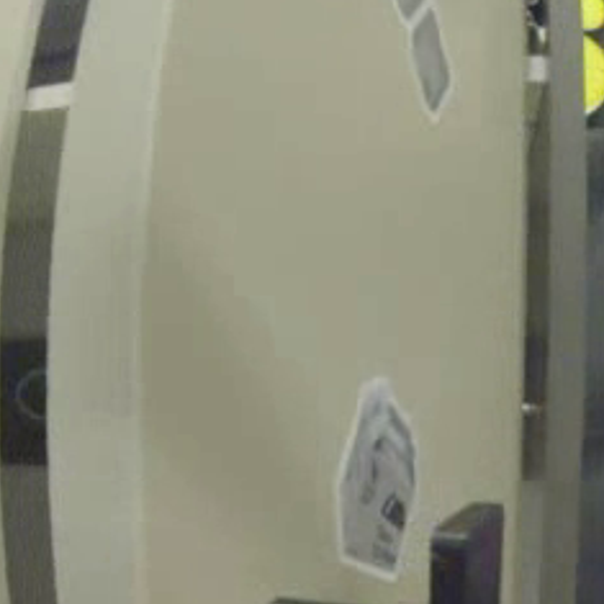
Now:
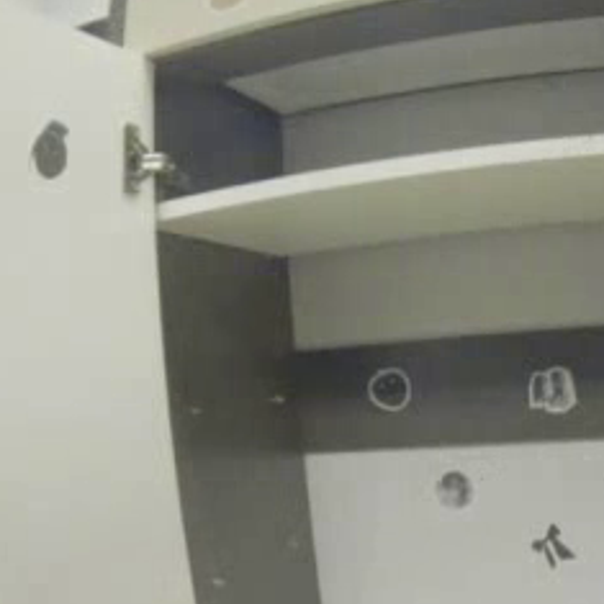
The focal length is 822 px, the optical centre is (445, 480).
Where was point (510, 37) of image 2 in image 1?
out of view
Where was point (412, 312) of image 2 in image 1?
hidden
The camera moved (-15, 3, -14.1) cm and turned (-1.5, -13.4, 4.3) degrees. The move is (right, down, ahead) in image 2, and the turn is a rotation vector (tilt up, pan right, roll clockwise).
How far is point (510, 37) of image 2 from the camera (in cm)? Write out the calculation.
Match in image 1: out of view, so can't triangulate
Depth by eye ≈ 61.3 cm
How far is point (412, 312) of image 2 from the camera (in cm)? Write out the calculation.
Match in image 1: hidden, so can't triangulate
Depth by eye ≈ 91.5 cm
